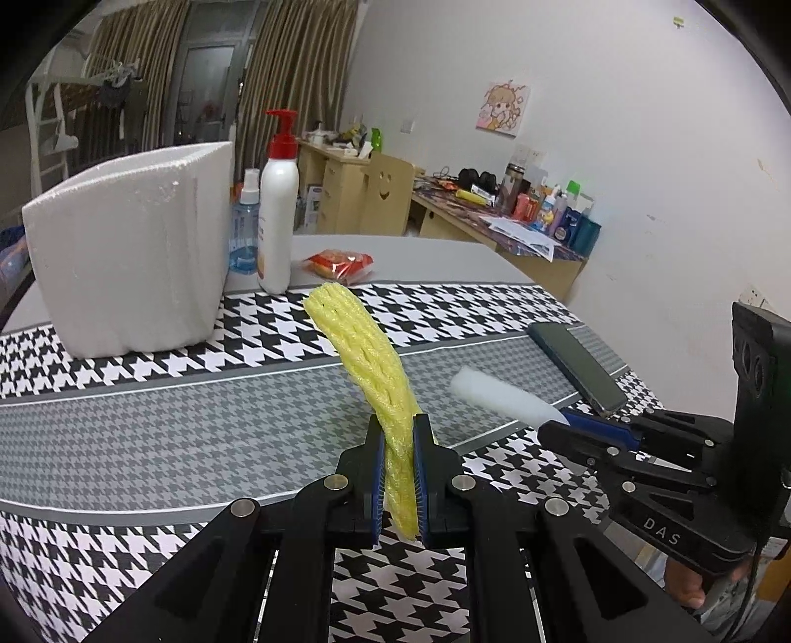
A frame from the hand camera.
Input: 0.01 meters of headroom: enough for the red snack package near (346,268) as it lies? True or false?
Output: False.
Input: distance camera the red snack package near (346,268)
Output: Roughly 0.348 meters.
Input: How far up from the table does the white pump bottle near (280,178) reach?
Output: Roughly 0.159 meters.
